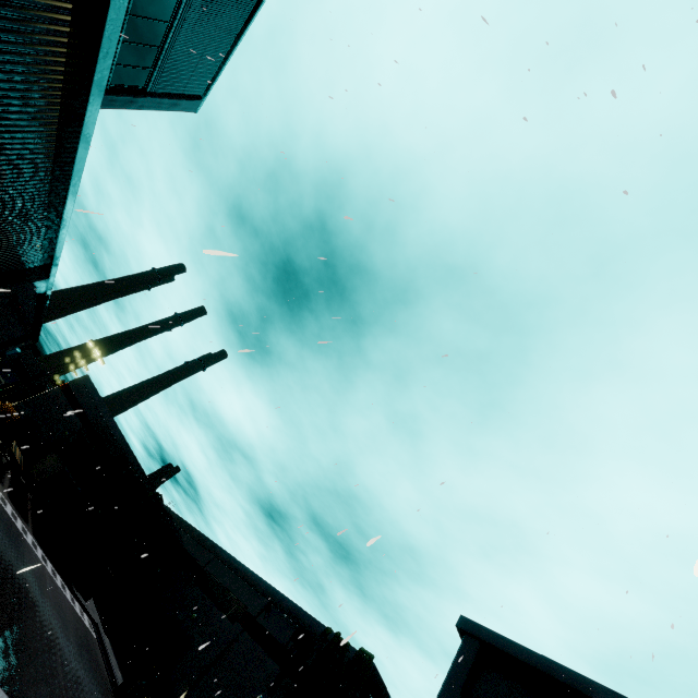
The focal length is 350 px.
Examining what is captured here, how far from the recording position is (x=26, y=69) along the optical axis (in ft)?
7.15

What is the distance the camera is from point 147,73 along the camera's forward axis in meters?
14.0

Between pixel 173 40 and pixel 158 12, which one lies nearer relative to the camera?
pixel 158 12

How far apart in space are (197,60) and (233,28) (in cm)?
200

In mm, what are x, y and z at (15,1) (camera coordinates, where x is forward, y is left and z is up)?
(1788, 1707, 1780)

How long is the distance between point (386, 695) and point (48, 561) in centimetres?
2809

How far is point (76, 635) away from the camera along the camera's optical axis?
75.6 ft

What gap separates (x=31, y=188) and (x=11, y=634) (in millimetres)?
19454

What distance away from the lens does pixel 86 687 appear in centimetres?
1856

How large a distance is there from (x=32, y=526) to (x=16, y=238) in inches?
1560

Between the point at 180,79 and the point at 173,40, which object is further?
the point at 180,79

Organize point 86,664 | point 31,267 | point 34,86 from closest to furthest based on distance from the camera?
1. point 34,86
2. point 31,267
3. point 86,664

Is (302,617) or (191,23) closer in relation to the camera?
(191,23)

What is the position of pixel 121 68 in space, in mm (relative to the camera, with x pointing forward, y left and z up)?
(13195, 8598, 10618)

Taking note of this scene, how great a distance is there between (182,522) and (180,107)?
46.8 meters

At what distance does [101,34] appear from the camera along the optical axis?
1845 millimetres

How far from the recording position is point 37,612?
1838cm

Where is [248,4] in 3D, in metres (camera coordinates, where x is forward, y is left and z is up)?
(12.48, 3.61, 12.31)

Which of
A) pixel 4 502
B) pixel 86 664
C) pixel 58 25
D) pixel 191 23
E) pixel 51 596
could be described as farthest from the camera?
pixel 4 502

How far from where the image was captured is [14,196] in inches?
137

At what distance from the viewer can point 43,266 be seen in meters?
5.54

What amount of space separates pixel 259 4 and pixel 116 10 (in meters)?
15.2

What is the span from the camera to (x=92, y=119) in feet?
7.94
